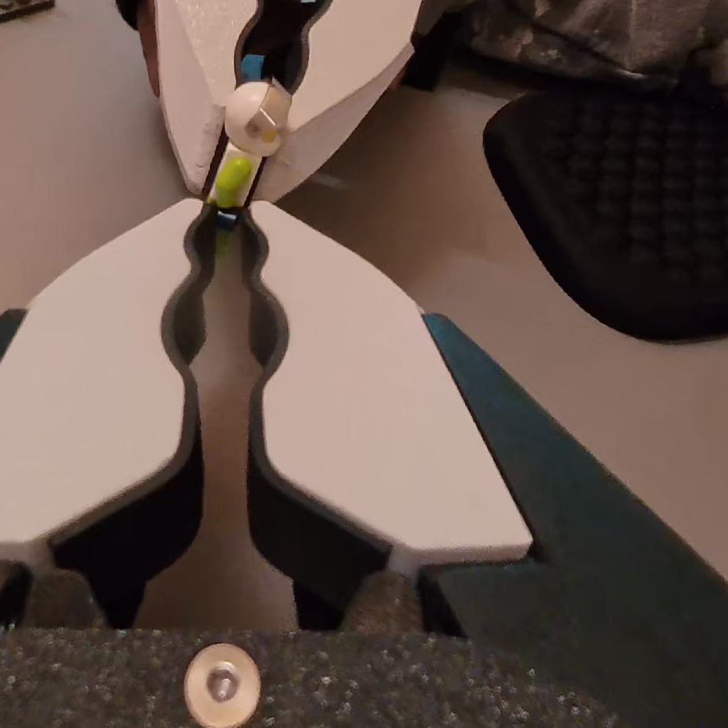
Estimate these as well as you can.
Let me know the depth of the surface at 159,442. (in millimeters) 73 millimeters
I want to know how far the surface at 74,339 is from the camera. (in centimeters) 8.3 centimeters
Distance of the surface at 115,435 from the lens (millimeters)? 72 millimeters
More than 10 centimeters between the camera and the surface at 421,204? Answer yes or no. yes
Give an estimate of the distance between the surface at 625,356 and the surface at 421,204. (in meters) 0.098 meters
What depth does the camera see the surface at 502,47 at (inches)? 12.3 inches
